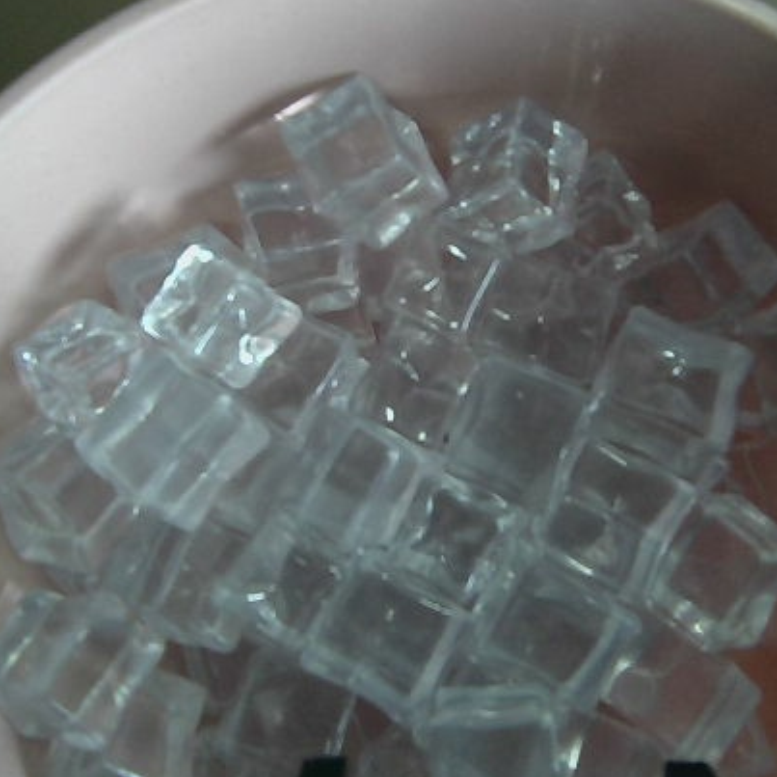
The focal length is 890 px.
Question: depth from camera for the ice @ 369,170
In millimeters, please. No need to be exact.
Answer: 167 mm

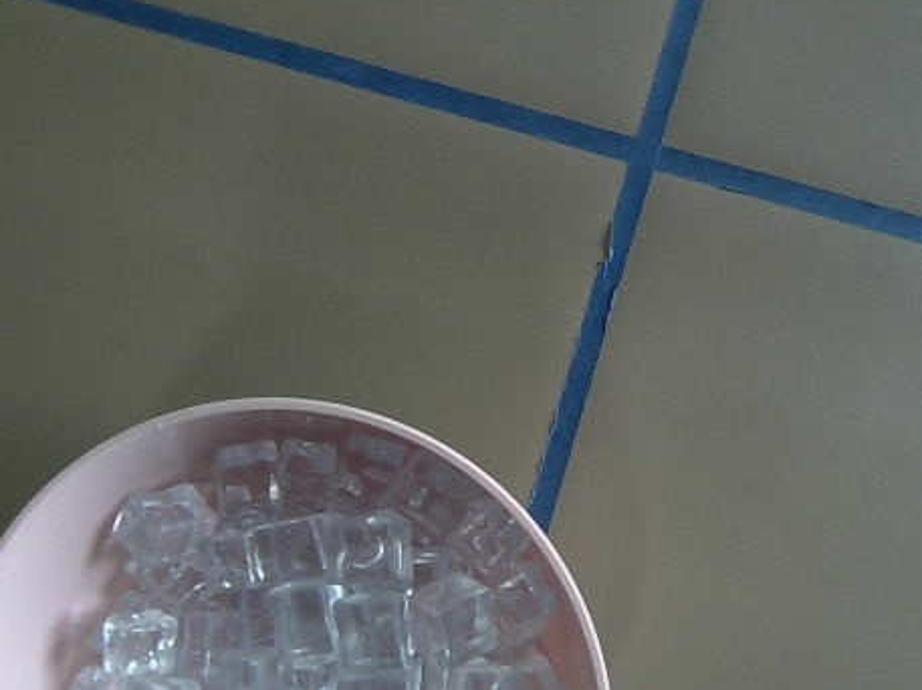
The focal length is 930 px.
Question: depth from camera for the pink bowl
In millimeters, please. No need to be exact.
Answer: 307 mm

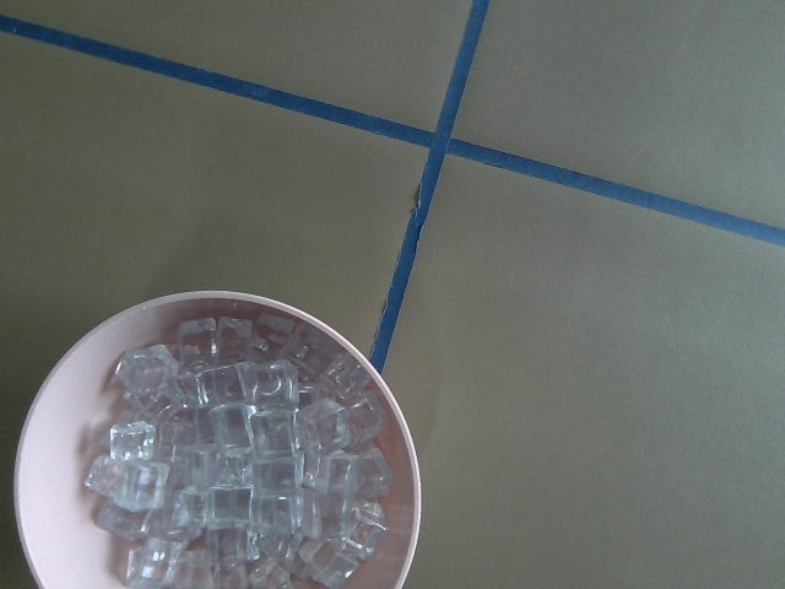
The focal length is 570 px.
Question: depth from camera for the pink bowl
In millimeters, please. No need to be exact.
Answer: 302 mm

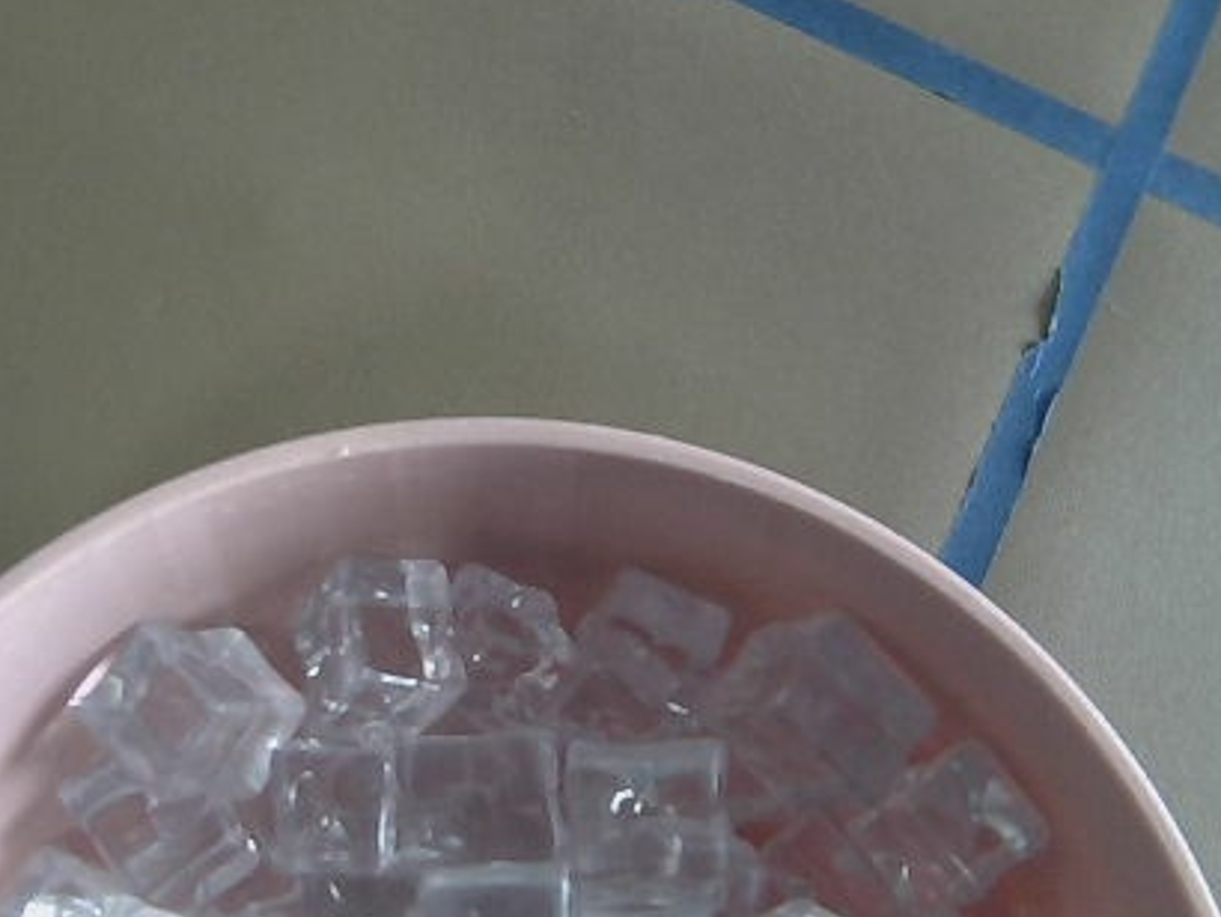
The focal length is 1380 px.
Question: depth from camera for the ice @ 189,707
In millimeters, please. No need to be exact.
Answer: 211 mm

